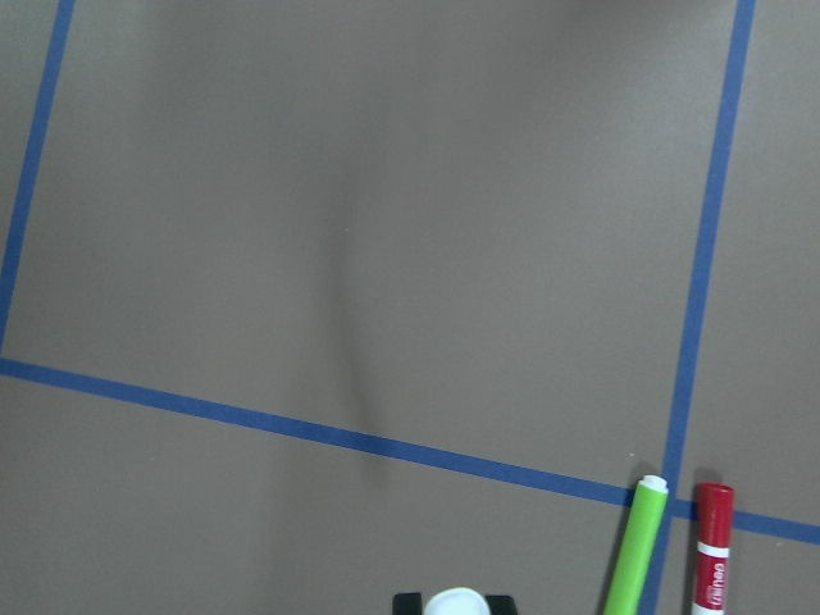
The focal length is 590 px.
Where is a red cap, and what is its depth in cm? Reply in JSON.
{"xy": [715, 499], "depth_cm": 31.8}
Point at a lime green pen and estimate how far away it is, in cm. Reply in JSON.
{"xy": [654, 492], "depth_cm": 31.9}
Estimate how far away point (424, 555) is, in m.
0.34
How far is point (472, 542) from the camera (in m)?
0.34
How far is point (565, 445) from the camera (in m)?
0.34
